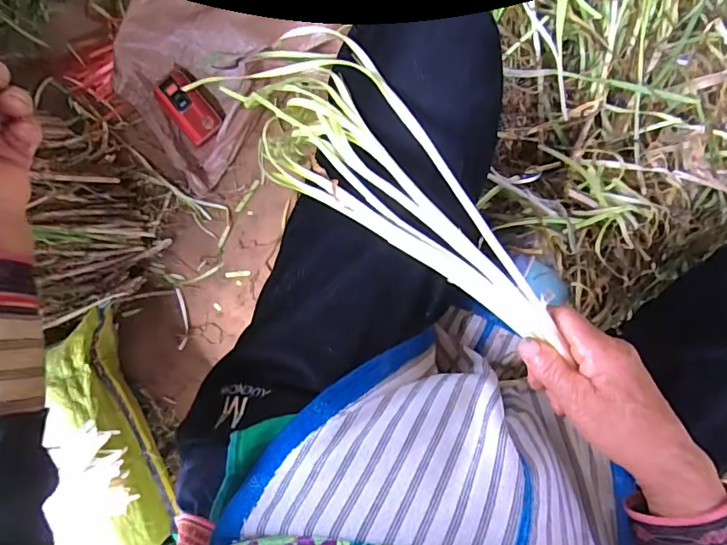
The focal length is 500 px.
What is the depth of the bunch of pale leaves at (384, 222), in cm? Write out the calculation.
Opposite edges: (308, 26), (570, 361)
True size ≈ 31.5 cm
Size in pixels = √((570 − 308)² + (361 − 26)²) = 425 px
Distance = focal length × true size ÷ size in pixels = 500 × 31.5 ÷ 425 = 37.1 cm
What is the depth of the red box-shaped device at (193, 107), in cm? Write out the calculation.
Opposite edges: (166, 76), (215, 135)
True size ≈ 11.2 cm
Size in pixels = √((215 − 166)² + (135 − 76)²) = 77 px
Distance = focal length × true size ÷ size in pixels = 500 × 11.2 ÷ 77 = 72.7 cm
